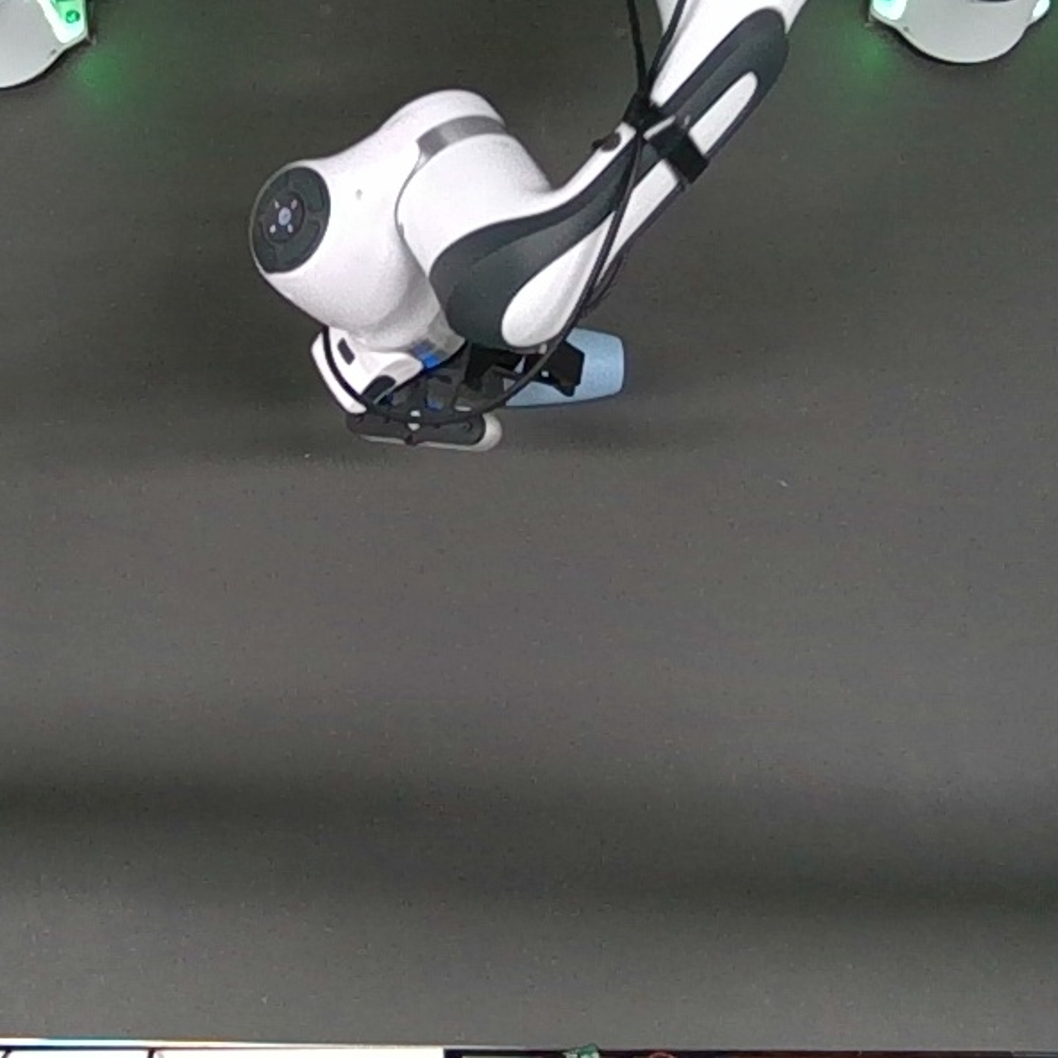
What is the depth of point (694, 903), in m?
0.957
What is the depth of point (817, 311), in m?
1.135
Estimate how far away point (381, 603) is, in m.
1.055
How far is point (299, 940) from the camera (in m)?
0.958
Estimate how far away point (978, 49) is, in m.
1.204
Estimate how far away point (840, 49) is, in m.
1.241
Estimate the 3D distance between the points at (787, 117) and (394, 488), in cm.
56.7
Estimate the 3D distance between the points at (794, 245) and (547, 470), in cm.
34.2
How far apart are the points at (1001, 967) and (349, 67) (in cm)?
103.1
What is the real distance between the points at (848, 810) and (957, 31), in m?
0.778
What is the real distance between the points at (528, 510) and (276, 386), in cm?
27.3
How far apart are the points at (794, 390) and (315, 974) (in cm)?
66.8
